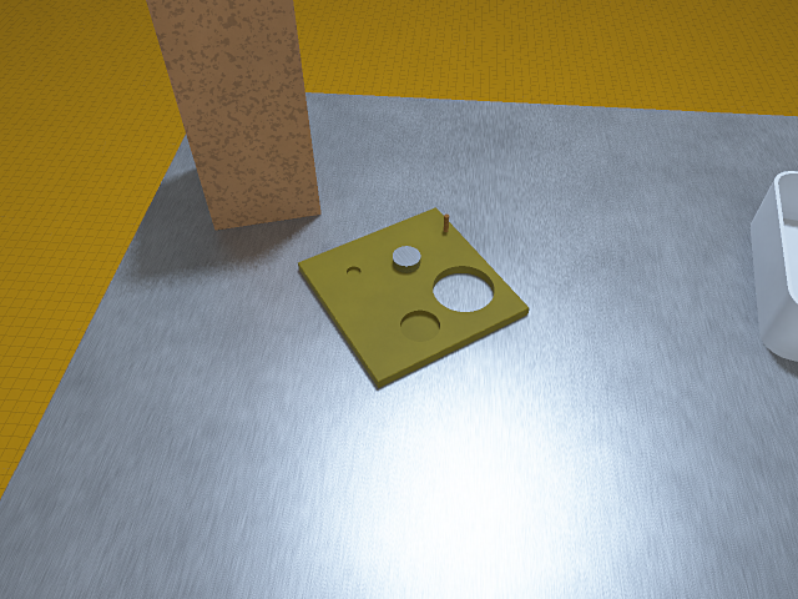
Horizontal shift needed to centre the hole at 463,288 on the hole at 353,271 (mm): 90
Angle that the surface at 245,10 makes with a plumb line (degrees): 0
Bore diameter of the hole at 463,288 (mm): 49
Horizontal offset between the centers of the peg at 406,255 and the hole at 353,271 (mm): 44
